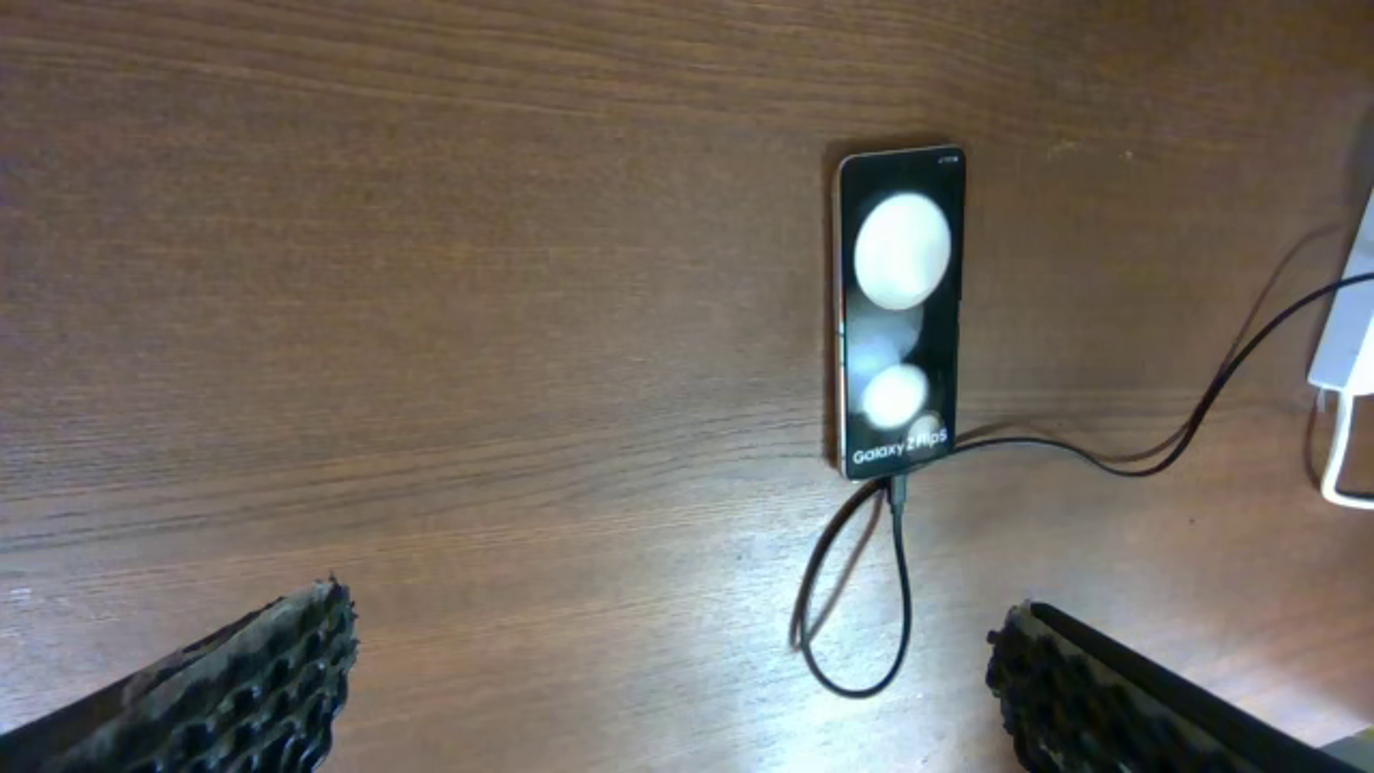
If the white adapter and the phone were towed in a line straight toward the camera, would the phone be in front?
Yes.
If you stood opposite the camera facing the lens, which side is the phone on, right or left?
Left.
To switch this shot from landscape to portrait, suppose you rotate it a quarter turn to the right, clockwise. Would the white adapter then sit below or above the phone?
Below.
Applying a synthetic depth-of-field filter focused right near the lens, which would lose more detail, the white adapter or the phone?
The white adapter.
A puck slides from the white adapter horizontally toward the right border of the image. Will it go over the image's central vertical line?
No.
